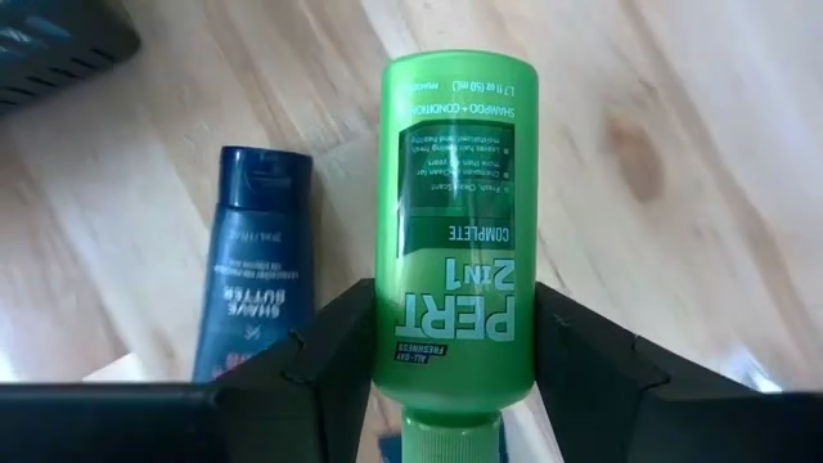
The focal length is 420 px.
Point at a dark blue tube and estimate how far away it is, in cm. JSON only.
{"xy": [259, 297], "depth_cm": 12.9}
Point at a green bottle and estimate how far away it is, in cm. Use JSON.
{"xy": [458, 116], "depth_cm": 8.9}
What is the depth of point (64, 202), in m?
0.147
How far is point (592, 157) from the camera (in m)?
0.157
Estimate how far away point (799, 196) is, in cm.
16.1
